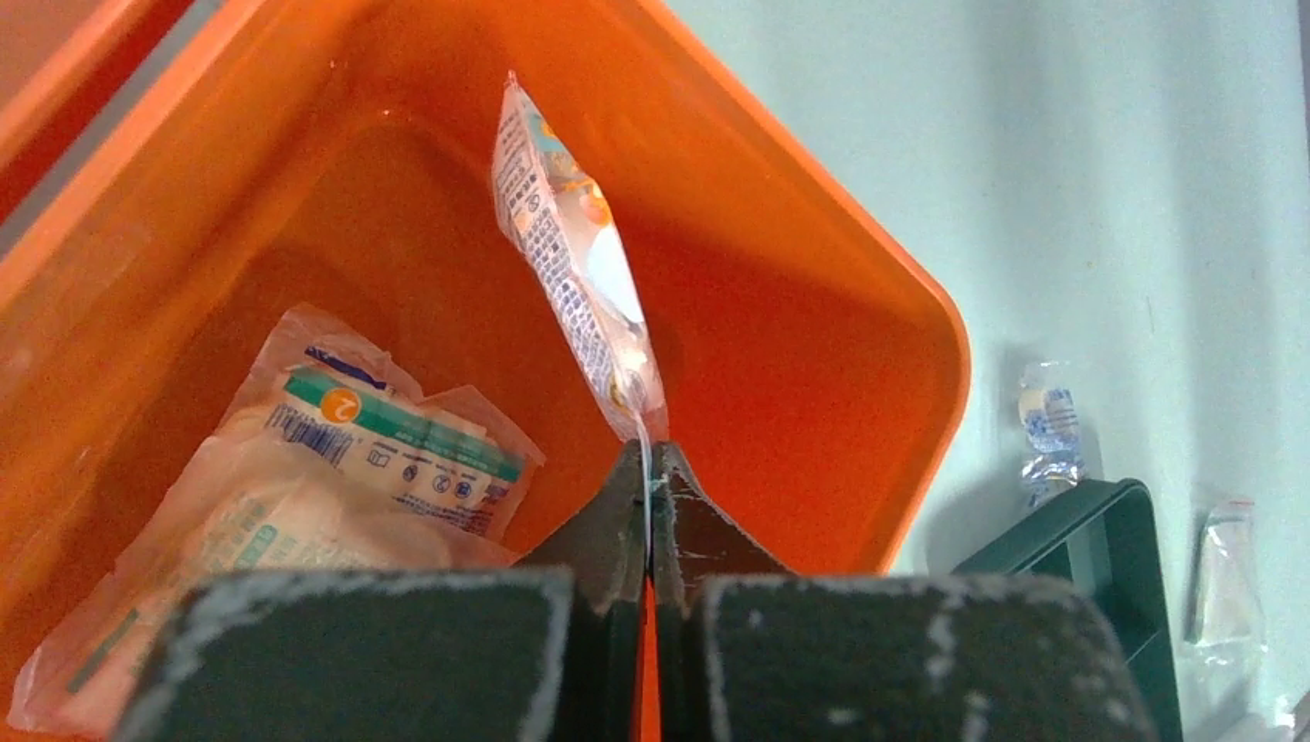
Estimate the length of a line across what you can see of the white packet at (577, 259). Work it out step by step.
Physical size ≈ 1.6 cm
Edges: (540, 280), (619, 237)
Apparent size = sqrt((619 - 540)^2 + (280 - 237)^2) = 90 px
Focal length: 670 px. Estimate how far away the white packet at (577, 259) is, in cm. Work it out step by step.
Depth = focal length * physical size / apparent size = 670 * 1.6 / 90 = 11.9 cm
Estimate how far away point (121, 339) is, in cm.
15.3
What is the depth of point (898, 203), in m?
0.315
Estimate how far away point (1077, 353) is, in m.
0.389
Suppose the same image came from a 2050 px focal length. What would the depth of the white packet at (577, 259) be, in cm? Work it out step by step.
Depth = focal length * physical size / apparent size = 2050 * 1.6 / 90 = 36.4 cm
